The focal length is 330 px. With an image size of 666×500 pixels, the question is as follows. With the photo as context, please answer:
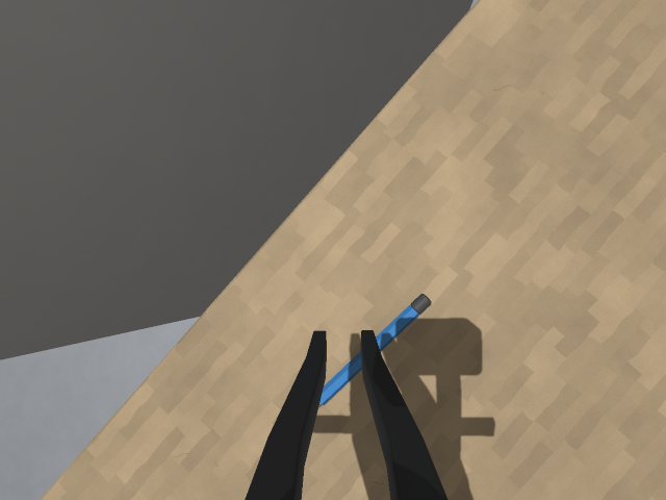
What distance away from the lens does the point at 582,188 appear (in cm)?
22.6

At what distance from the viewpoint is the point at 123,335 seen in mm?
1041

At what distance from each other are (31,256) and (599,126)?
522mm

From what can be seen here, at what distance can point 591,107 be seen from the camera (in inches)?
9.08

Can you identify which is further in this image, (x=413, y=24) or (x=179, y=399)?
(x=413, y=24)

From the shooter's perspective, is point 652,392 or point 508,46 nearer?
point 652,392

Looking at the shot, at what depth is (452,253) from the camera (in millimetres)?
231

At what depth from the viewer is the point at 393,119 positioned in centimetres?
24.4

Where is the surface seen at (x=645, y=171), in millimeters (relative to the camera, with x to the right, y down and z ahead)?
(213, -54, 223)

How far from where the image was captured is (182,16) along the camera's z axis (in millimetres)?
292

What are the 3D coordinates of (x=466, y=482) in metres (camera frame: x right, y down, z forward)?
(0.088, 0.154, 0.216)

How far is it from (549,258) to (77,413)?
1.350m

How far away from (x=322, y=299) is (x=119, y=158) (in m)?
0.275

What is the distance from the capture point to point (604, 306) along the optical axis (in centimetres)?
21.8

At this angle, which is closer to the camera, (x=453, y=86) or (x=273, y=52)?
(x=453, y=86)

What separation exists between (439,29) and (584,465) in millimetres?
948

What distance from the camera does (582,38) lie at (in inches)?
9.29
